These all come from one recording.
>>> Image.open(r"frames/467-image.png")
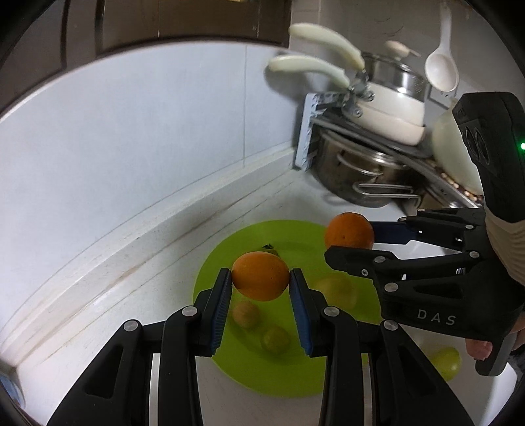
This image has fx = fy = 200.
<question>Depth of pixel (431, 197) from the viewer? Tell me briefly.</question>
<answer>10.6 inches.</answer>
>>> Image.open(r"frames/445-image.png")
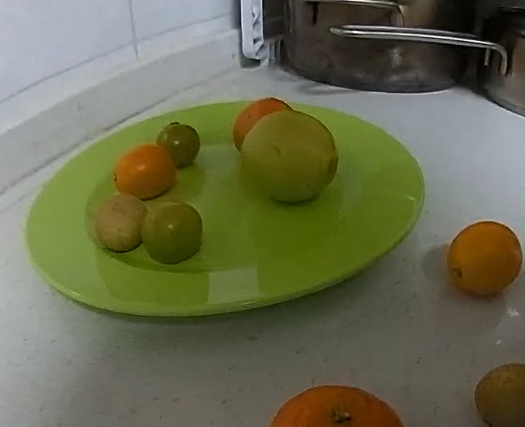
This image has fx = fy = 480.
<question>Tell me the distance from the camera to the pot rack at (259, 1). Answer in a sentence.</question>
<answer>The depth is 18.6 inches.</answer>
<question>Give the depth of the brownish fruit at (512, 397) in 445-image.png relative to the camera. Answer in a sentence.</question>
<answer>Its depth is about 5.1 inches.</answer>
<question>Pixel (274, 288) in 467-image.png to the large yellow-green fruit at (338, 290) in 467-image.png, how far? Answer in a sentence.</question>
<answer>That's roughly 3.9 inches.</answer>
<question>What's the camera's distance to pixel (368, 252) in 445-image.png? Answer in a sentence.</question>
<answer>It's roughly 7.9 inches from the lens.</answer>
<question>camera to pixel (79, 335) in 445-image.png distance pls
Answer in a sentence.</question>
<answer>It's about 7.7 inches away.</answer>
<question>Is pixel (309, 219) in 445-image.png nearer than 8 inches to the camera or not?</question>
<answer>no</answer>
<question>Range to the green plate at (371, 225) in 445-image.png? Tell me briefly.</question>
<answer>8.8 inches from the camera.</answer>
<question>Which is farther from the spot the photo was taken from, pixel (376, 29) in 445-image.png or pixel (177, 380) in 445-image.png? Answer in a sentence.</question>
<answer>The farther one is pixel (376, 29) in 445-image.png.</answer>
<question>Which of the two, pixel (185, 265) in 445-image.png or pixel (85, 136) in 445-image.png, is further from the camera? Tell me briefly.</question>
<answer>Pixel (85, 136) in 445-image.png, I'd say.</answer>
